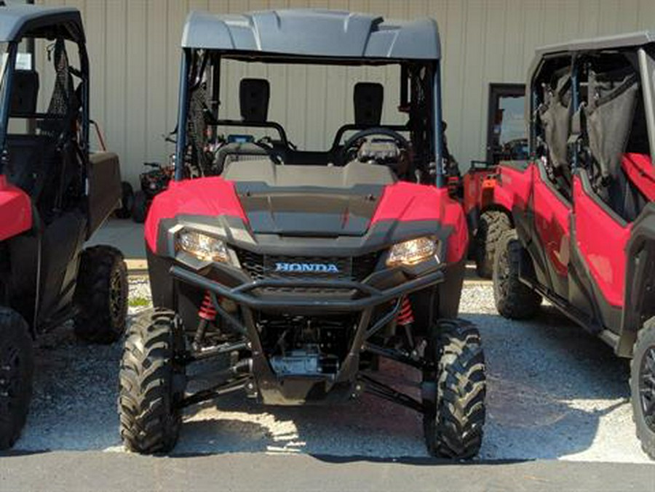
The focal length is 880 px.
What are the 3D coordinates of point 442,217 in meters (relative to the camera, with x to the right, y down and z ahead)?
(0.51, -0.13, 3.90)

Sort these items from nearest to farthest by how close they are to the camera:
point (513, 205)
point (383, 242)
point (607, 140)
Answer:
1. point (383, 242)
2. point (607, 140)
3. point (513, 205)

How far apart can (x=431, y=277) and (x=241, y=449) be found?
1.22 m

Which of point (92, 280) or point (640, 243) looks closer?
point (640, 243)

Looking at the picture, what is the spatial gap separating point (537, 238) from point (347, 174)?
87.4 inches

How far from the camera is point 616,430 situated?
4.44 m

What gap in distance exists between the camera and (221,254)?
3686 millimetres

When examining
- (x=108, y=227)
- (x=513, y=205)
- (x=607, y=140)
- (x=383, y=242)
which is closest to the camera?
(x=383, y=242)

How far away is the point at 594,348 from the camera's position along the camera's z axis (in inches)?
240

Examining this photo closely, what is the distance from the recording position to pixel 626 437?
4348 millimetres

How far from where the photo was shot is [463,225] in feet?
13.2

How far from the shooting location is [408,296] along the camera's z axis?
4.06 metres

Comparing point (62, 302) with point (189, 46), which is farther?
point (62, 302)

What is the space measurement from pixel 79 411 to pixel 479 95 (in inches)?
353

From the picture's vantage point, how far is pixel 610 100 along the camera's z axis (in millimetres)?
4887

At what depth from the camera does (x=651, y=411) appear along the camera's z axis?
3.97 metres

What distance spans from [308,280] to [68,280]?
92.3 inches

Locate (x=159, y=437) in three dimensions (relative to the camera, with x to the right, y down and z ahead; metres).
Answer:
(-0.72, 0.83, 3.79)

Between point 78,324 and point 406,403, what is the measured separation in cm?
267

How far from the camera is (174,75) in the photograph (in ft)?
40.7

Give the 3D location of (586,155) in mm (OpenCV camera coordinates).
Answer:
(1530, -532, 5203)

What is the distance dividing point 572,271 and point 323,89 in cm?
739

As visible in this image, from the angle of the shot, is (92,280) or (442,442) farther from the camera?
(92,280)
